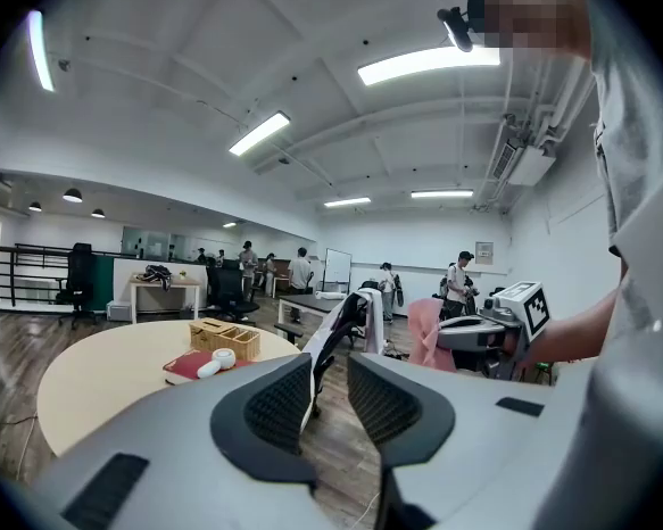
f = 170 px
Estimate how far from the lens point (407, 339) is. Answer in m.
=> Maybe 2.81 m.
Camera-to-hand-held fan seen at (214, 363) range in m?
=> The hand-held fan seen at (214, 363) sits about 0.41 m away.
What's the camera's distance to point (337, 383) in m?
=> Close to 1.55 m.
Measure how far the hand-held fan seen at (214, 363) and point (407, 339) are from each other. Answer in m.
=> 3.15 m
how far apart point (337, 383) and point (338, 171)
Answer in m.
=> Somewhere around 4.06 m.
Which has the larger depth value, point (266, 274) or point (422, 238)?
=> Point (266, 274), I'd say.
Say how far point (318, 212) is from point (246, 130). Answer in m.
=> Roughly 3.75 m in a straight line.
